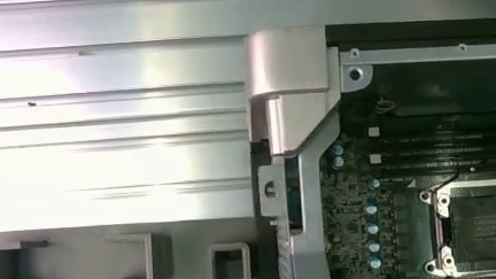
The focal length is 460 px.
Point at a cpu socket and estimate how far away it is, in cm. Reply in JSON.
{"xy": [482, 217], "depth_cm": 35.4}
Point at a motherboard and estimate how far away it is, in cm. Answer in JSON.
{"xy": [482, 243], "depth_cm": 35.4}
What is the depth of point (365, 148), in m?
0.353
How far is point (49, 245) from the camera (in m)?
0.359
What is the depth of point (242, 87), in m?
0.374
